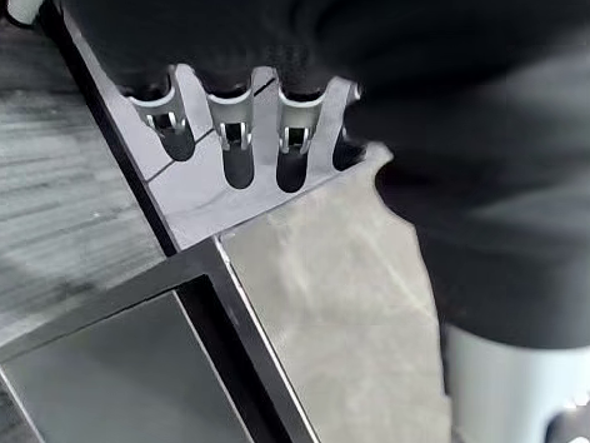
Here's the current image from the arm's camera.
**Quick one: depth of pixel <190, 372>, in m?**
0.318 m

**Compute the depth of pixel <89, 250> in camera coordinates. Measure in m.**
0.767 m

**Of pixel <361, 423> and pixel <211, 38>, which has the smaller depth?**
pixel <211, 38>

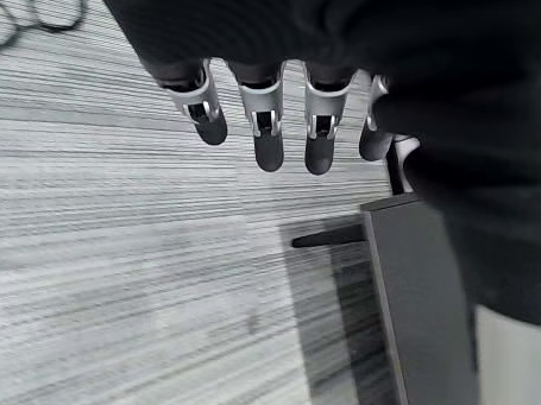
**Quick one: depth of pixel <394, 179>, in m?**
0.982 m

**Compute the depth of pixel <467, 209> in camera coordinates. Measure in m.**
0.058 m

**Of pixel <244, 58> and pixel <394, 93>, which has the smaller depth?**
pixel <394, 93>

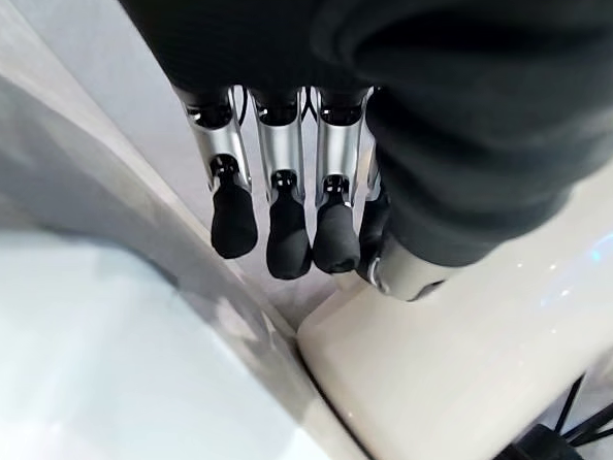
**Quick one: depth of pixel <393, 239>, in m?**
0.099 m

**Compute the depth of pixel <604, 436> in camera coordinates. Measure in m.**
0.184 m

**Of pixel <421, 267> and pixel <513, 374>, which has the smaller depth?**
pixel <421, 267>

